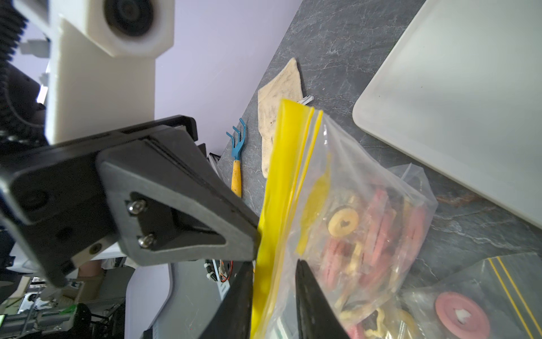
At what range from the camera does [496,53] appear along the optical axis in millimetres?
194

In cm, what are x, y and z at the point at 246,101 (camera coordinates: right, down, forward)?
(-8.1, -18.3, 59.1)

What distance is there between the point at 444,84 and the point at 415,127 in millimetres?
53

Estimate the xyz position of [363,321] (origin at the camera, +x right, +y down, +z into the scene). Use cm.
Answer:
(9.5, 15.2, 19.7)

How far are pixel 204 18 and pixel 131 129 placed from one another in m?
0.495

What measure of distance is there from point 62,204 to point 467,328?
26.8cm

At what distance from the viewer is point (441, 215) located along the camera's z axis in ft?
0.643

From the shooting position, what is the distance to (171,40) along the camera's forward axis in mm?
80

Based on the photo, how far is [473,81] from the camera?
202 millimetres

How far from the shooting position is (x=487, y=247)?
169 millimetres

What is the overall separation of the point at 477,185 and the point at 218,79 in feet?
1.831

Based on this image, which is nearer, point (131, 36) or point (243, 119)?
point (131, 36)

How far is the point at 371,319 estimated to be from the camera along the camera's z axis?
194 mm

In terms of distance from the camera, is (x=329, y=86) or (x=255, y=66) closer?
(x=329, y=86)

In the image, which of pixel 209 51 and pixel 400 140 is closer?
pixel 400 140

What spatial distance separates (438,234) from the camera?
0.637 ft

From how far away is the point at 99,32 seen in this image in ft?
0.206

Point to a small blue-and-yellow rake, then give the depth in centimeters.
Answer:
(237, 158), 50.5 centimeters
